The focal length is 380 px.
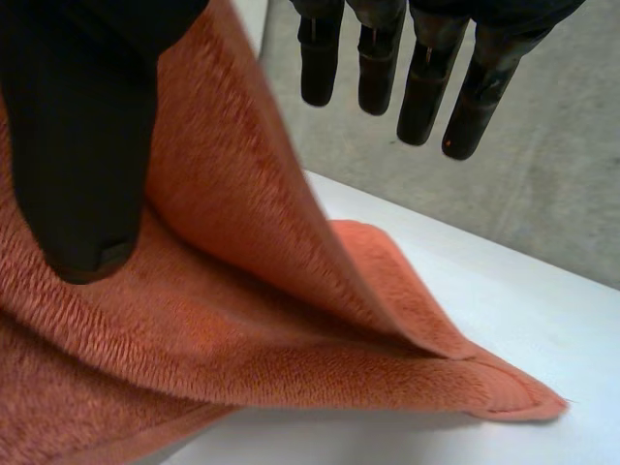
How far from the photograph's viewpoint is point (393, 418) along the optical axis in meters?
0.191

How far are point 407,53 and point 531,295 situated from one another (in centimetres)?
42.9

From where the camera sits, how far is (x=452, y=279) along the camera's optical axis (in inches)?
15.25

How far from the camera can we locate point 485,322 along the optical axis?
0.313 metres

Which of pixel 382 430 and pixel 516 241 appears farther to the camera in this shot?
pixel 516 241

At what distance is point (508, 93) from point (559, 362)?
40.3cm

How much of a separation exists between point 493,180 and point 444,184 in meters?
0.075

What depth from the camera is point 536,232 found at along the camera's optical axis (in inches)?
21.18

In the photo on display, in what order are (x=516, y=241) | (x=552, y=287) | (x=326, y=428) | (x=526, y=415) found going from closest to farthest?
1. (x=326, y=428)
2. (x=526, y=415)
3. (x=552, y=287)
4. (x=516, y=241)

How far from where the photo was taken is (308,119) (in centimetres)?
77.5

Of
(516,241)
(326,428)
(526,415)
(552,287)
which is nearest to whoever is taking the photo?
(326,428)

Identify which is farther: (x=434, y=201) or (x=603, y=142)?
(x=434, y=201)

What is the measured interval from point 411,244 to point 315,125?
0.391 metres

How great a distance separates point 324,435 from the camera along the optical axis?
0.173m

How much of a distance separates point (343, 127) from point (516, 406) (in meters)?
0.590

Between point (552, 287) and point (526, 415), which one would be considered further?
point (552, 287)

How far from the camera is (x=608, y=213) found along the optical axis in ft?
1.579

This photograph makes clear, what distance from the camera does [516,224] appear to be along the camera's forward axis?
0.552m

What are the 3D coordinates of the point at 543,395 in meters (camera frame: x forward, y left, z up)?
(0.229, -0.144, -0.101)

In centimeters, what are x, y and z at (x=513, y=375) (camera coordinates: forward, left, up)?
(23.8, -13.1, -9.2)

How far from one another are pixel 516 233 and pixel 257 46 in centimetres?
62.7

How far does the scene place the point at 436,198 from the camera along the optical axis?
24.58 inches

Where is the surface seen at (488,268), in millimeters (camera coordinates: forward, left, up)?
(444, -213, -46)
